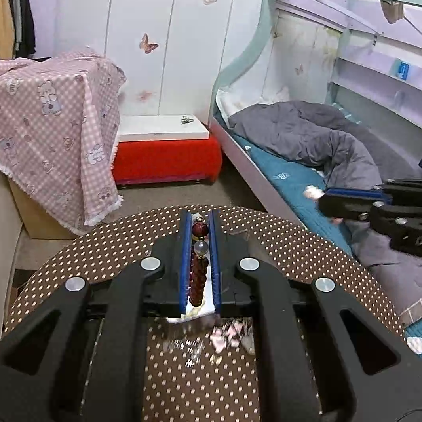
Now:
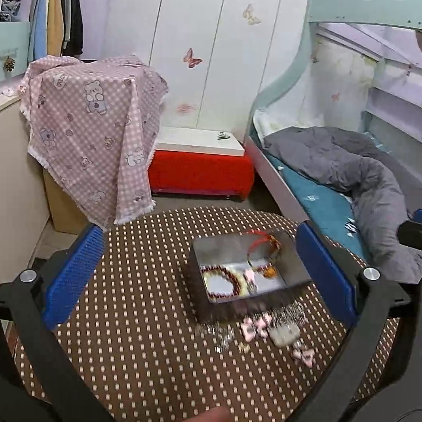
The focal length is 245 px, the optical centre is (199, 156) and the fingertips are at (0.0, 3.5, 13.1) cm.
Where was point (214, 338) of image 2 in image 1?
[184, 352]
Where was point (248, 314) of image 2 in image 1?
[216, 325]
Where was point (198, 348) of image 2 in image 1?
[169, 364]
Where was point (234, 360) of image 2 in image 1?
[208, 373]
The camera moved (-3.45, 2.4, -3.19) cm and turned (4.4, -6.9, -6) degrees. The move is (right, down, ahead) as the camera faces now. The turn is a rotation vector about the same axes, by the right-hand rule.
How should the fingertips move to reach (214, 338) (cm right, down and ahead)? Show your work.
Match in image 1: (184, 352)
Lens distortion: too large to triangulate
Estimated depth ≈ 22.9 cm
Right of the camera ≈ 1.8 cm
Down from the camera ≈ 21.3 cm
Offset = (right, down, depth) - fingertips = (1.8, 21.3, 22.9) - (0.0, 3.5, 13.1) = (1.8, 17.8, 9.8) cm
Is that point where the fingertips would close? no
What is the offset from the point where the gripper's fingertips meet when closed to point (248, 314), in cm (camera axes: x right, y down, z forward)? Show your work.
Match in image 1: (216, 325)
Lens distortion: too large to triangulate
Estimated depth ≈ 25.1 cm
Right of the camera ≈ 6.0 cm
Down from the camera ≈ 19.4 cm
Offset = (right, down, depth) - fingertips = (6.0, 19.4, 25.1) - (0.0, 3.5, 13.1) = (6.0, 15.9, 12.0) cm
Is that point where the fingertips would close? no
